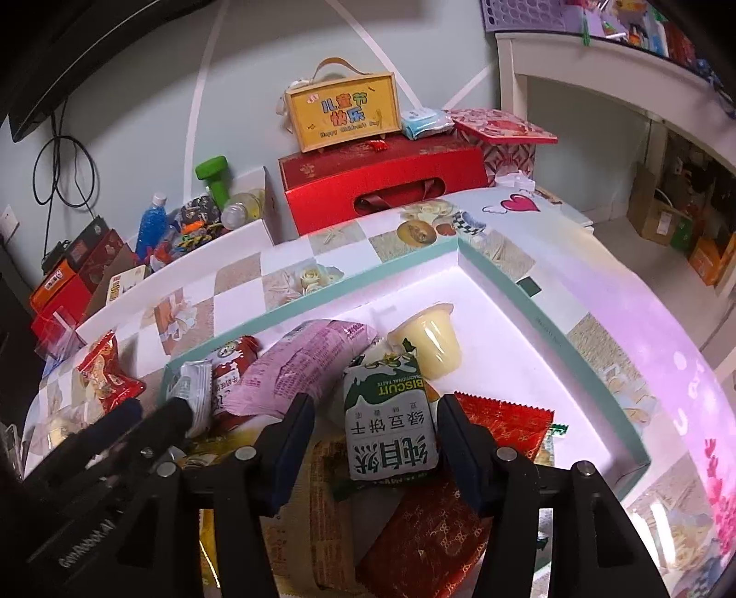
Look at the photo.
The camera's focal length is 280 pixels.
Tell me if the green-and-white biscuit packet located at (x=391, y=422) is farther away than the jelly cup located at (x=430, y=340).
No
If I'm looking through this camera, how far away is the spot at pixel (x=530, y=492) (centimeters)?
About 5.7 centimeters
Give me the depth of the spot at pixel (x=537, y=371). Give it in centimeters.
About 17.1 centimeters
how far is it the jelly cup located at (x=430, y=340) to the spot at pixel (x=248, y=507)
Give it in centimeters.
About 13.9 centimeters
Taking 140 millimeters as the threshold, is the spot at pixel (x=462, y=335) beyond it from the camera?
Yes
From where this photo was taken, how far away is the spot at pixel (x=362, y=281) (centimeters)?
About 23.1 centimeters
